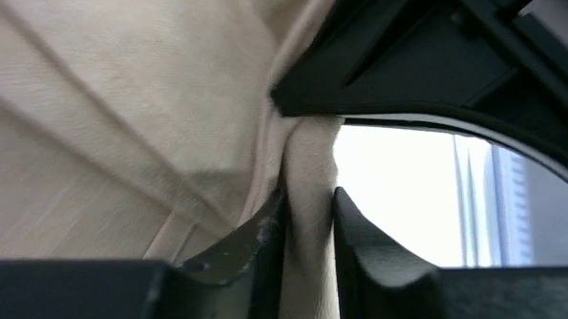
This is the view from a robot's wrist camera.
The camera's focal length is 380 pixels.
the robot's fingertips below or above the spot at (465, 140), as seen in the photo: below
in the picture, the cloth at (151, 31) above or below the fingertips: above
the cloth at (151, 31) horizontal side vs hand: left
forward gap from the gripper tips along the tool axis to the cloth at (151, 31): 40 mm
